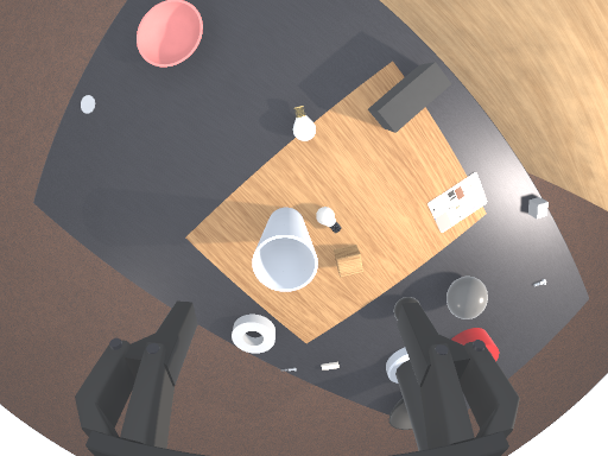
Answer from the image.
Query: Depth check: is the block at <348, 260> in front of the bulb at <303, 125> from the camera's point of view? Return a boolean.
Result: false
Query: Could you check which is nearer to the camera, the spot at <321, 100> or the card at <457, 202>?
Result: The spot at <321, 100> is closer.
Query: what is distance of the spot at <575, 291> to the camera
Measure in cm. A rough figure will do.
Result: Close to 49 cm.
Query: Depth estimate for the bowl at <169, 32>, please. Measure in cm. A rough figure will do.
Result: Roughly 29 cm from the viewpoint.
